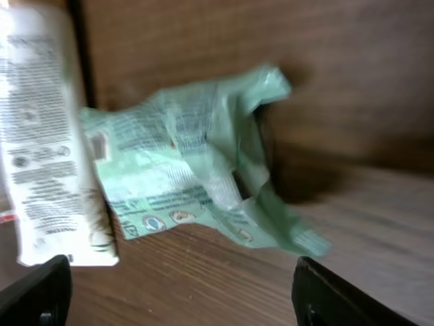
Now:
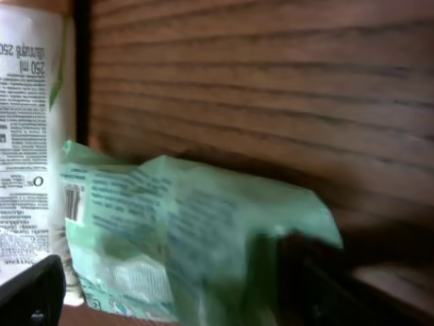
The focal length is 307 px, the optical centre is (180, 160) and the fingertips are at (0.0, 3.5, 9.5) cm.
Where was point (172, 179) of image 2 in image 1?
[171, 96]
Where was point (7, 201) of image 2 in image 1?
[41, 172]
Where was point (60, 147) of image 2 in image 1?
[78, 117]
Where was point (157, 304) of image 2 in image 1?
[179, 193]
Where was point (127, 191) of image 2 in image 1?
[140, 115]
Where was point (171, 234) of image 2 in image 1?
[178, 124]
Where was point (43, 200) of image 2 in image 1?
[71, 167]
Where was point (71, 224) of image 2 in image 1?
[101, 164]
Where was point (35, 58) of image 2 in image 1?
[48, 46]
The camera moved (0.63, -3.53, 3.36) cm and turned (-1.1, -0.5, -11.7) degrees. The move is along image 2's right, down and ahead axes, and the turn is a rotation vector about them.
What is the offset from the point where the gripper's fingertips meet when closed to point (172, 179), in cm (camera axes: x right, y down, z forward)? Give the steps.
In image 1: (171, 96)
Lens distortion: small
Without the rotation = (171, 96) rotated by (1.1, 0.5, 11.7) degrees = (187, 90)
Parallax in y = 90 - 179 = -89 px
Pixels from centre = 90 - 160 = -70 px
Depth = (focal length * move down - pixels from centre * move ahead) / parallax = (307 * (-3.53) - (-70) * 3.36) / (-89) = (-1083.71 - (-235.2)) / (-89) = -848.51 / (-89) = 9.5 cm
Right of the camera = (x - centre x) * depth / focal length = (172 - 180) * 9.5 / 307 = -0.2 cm
Down from the camera = (y - centre y) * depth / focal length = (179 - 160) * 9.5 / 307 = 0.6 cm
Offset = (right, down, depth) - fingertips = (-0.2, 0.6, 9.5) - (0.0, 3.5, 9.5) = (-0.2, -2.9, 0.0) cm
Between the fingers? no
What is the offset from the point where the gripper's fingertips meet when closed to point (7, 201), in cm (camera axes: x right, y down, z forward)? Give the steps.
In image 1: (41, 172)
Lens distortion: small
Without the rotation = (41, 172) rotated by (1.1, 0.5, 11.7) degrees = (45, 138)
Parallax in y = 138 - 201 = -63 px
Pixels from centre = 138 - 160 = -22 px
Depth = (focal length * move down - pixels from centre * move ahead) / parallax = (307 * (-3.53) - (-22) * 3.36) / (-63) = (-1083.71 - (-73.92)) / (-63) = -1009.79 / (-63) = 16.0 cm
Right of the camera = (x - centre x) * depth / focal length = (7 - 180) * 16.0 / 307 = -9.0 cm
Down from the camera = (y - centre y) * depth / focal length = (201 - 160) * 16.0 / 307 = 2.1 cm
Offset = (right, down, depth) - fingertips = (-9.0, 2.1, 16.0) - (0.0, 3.5, 9.5) = (-9.0, -1.4, 6.5) cm
Between the fingers? no
